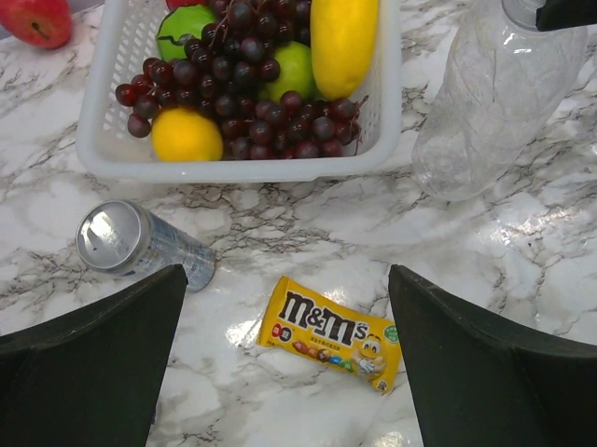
If I want a cropped picture showing the bottle at (510, 72) without the yellow candy packet at (357, 344), should I cut from the left or right side? Answer in JSON.
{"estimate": "left"}
Would the camera flash's light be weaker by the time it reached the bottle at (510, 72) than at the yellow candy packet at (357, 344)? Answer in JSON.
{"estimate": "no"}
Which vertical edge of the frame is the closest one to the bottle at (510, 72), right or left? Answer in JSON.
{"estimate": "right"}
